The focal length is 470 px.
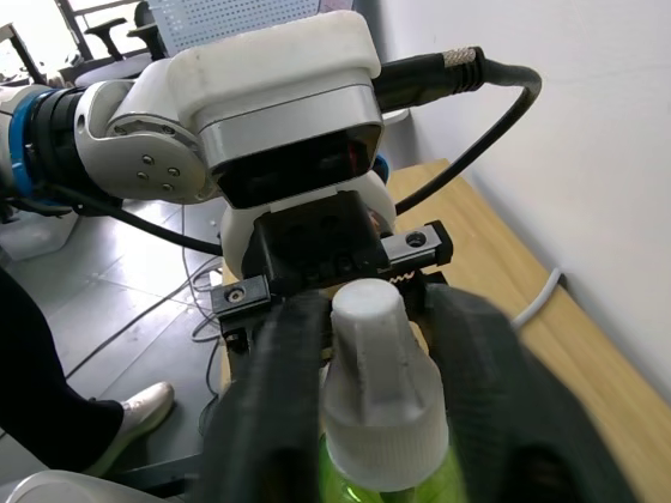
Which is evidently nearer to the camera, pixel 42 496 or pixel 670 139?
pixel 670 139

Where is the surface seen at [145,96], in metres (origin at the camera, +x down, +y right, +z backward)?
(-0.070, -0.085, -0.210)

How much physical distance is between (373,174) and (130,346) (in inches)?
56.92

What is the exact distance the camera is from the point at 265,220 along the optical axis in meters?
0.149

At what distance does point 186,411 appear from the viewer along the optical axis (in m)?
1.198

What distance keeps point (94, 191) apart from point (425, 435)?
0.212 m

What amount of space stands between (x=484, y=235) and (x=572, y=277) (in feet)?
0.315

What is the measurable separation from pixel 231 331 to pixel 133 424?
1.169 meters

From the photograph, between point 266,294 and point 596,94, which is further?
point 596,94

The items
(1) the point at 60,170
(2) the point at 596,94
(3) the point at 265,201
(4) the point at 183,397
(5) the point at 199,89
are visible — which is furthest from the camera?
(4) the point at 183,397

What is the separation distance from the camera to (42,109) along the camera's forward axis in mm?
227

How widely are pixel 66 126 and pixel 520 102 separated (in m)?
0.202

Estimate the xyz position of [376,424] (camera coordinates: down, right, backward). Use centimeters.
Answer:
(3.5, 0.8, -9.3)

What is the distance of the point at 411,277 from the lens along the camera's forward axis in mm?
142

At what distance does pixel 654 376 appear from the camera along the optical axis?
316 mm

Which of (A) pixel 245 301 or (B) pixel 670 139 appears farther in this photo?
(B) pixel 670 139

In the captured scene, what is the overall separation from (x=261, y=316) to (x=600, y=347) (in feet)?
0.978

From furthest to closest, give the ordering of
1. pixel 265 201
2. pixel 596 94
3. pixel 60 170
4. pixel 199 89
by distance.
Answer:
pixel 596 94 → pixel 60 170 → pixel 265 201 → pixel 199 89

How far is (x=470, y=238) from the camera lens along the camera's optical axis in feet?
1.540

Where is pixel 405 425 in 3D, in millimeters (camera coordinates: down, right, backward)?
(35, 14, -93)

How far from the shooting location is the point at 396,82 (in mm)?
122

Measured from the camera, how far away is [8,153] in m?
0.231

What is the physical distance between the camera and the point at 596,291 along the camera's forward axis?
1.215 ft
